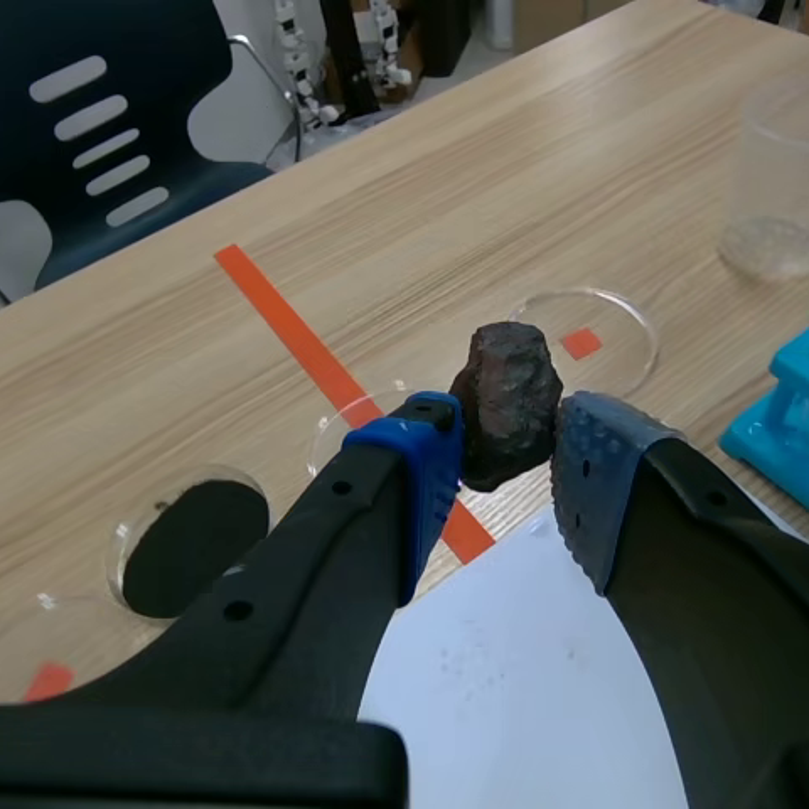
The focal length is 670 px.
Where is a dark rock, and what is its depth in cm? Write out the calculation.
Position in the image: (508, 388)
Opposite edges: (496, 323), (519, 475)
Span in the image = sqrt((519 - 496)^2 + (475 - 323)^2) = 154 px
Physical span ≈ 3.5 cm
Distance from the camera = focal length * physical span / span in the image = 670 * 3.5 / 154 = 15.2 cm
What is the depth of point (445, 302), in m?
0.437
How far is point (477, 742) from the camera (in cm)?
27.4
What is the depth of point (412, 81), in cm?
203.2
